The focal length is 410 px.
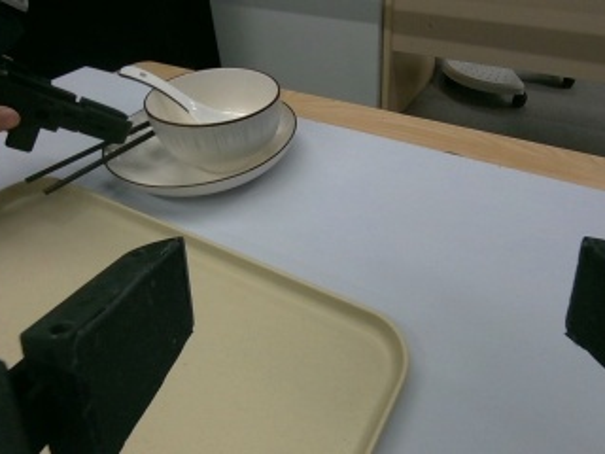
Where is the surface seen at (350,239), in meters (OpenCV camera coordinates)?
(0.038, 0.010, 0.316)

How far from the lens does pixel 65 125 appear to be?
1.132 feet

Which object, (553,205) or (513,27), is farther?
(513,27)

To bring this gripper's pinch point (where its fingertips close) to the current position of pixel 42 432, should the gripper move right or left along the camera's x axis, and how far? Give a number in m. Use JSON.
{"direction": "left", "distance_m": 0.055}

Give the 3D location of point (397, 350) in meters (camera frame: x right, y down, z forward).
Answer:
(0.055, 0.071, 0.231)

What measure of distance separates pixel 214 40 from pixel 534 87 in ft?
4.576

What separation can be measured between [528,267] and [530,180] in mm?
109

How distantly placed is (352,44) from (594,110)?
3.454ft

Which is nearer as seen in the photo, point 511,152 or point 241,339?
point 241,339

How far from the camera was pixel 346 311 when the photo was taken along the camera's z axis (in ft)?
0.839

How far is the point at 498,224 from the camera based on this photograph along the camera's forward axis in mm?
312

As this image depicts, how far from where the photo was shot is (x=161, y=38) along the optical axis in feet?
4.583

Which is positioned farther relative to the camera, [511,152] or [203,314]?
[511,152]

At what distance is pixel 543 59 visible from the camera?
1173mm

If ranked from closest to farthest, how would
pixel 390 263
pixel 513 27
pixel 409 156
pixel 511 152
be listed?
pixel 390 263, pixel 409 156, pixel 511 152, pixel 513 27

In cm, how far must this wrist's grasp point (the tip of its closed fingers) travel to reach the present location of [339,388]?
14.2

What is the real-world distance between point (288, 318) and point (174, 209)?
0.160 meters

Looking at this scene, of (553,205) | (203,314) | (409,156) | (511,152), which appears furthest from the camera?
(511,152)

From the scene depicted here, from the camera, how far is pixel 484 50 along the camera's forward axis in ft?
4.093

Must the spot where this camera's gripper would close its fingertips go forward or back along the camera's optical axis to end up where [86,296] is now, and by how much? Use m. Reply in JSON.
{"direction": "back", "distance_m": 0.043}

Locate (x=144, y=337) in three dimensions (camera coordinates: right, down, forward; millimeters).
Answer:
(-27, 19, 74)

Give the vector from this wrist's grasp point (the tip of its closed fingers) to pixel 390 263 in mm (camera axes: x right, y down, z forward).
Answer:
(44, 20, 182)

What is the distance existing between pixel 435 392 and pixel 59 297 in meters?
0.252

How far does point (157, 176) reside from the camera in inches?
15.39

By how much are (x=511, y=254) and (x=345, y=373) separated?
0.154 meters

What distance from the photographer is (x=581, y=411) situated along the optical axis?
203 mm

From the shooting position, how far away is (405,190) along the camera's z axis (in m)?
0.356
